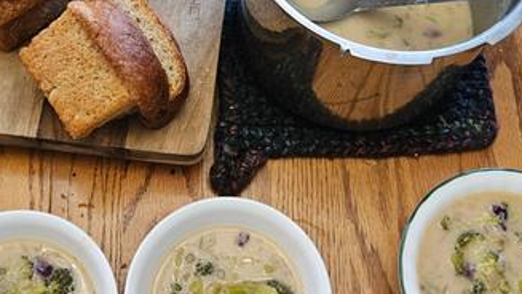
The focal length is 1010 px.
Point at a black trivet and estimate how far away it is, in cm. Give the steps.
Position in the image: (304, 138)
Edge pixels: (221, 112), (495, 125)
Size in pixels = sqrt((495 - 221)**2 + (125 - 112)**2) = 274 px
Real size ~ 21.1 cm
Depth = focal length * real size / size in pixels = 1010 * 21.1 / 274 = 77.8 cm
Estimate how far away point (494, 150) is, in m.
0.777
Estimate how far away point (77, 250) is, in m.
0.688
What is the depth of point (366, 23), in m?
0.772
